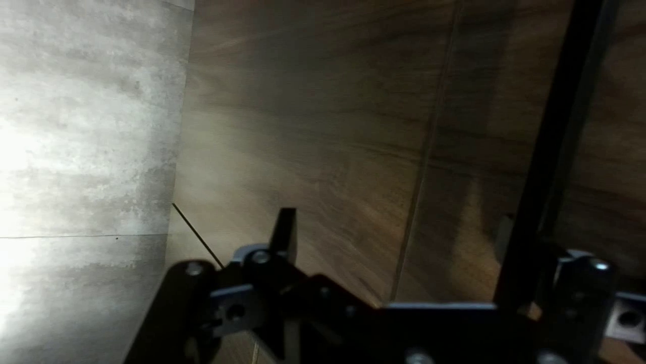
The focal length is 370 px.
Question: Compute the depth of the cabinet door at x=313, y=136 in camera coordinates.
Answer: 312 mm

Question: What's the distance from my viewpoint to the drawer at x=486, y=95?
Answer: 181 mm

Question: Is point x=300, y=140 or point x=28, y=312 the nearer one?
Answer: point x=300, y=140

